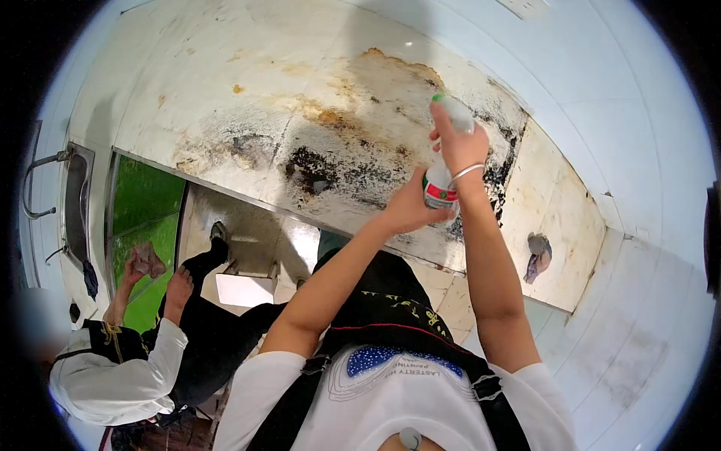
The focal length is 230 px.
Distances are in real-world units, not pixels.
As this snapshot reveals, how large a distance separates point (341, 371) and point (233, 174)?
0.474m

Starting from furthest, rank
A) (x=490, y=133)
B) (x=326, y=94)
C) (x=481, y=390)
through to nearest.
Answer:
(x=490, y=133) > (x=326, y=94) > (x=481, y=390)

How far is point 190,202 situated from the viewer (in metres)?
1.089

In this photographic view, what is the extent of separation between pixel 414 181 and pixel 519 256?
1.921ft

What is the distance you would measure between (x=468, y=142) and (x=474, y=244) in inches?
5.38

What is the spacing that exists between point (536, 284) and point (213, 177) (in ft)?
3.818

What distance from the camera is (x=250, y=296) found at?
39.65 inches

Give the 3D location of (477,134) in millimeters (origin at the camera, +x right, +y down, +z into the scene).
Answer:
(142, -139, 261)

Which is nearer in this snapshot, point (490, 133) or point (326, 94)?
point (326, 94)

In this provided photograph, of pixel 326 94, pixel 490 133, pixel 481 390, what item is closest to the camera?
pixel 481 390

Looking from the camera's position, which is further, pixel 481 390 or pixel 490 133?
pixel 490 133

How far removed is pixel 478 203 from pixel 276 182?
1.381 feet

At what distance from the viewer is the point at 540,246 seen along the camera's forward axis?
2.173 feet

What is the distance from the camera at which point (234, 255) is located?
1245mm

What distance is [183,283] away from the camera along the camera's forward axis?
1.600 feet

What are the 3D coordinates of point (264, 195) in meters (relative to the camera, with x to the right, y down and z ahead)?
(-0.243, -0.102, 0.487)

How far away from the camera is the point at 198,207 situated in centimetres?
110.4

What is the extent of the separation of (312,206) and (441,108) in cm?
35.3

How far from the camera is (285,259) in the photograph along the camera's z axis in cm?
130.9

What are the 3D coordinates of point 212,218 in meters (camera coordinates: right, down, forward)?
(-0.918, -0.124, 1.122)

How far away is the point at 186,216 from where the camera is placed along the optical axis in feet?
3.635

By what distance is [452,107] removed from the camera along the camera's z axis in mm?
261
